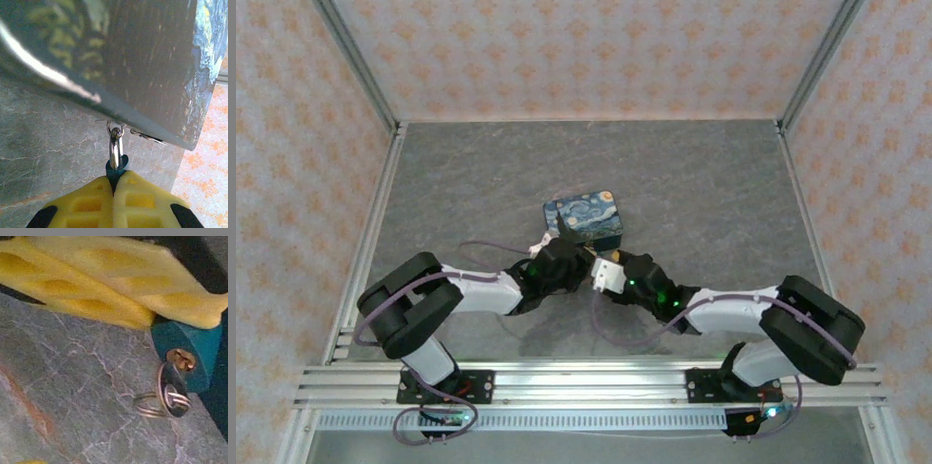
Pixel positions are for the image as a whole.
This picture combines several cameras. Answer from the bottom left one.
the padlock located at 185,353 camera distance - 10.5 centimetres
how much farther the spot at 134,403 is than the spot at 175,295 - 7.2 centimetres
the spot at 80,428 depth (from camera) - 14.7 centimetres
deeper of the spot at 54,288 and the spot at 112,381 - The spot at 112,381
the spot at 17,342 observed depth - 14.4 centimetres
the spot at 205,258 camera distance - 6.1 centimetres
